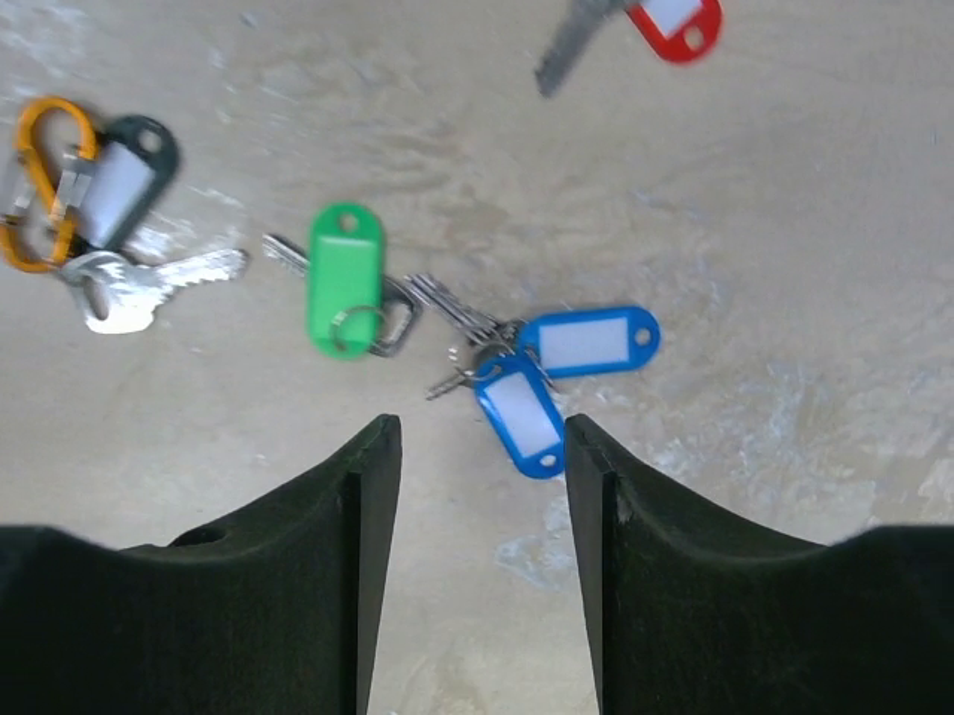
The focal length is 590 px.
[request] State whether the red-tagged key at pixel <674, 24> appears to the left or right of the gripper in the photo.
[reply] right
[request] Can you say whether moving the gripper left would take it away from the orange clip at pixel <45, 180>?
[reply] Nope
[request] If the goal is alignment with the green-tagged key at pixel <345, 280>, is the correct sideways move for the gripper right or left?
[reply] left
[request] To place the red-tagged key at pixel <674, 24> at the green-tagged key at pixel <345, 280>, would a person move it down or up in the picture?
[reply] down
